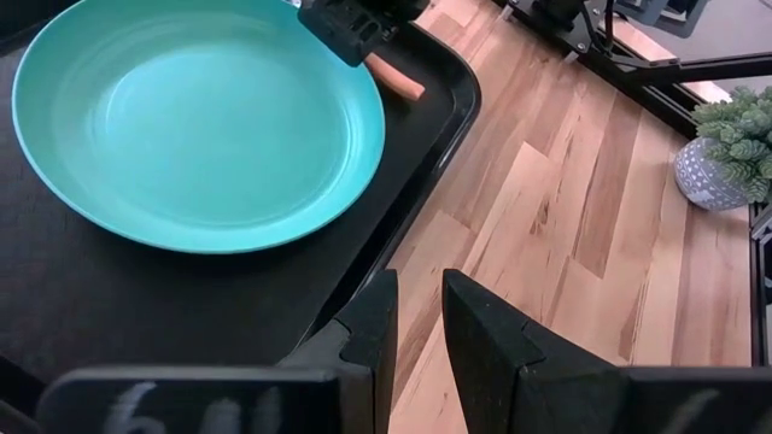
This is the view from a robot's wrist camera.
How much further along its pointing direction must the tool tip go to reach the level of the tray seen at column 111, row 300? Answer: 0.12 m
What forward advance puts the fingertips level with the plate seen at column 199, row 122? Answer: 0.22 m
Tell me the sideways distance I'd have to cover to line up with the plate. Answer: left 0.16 m
To get my fingers lined up with the tray, which way and how far do I move sideways? Answer: left 0.19 m
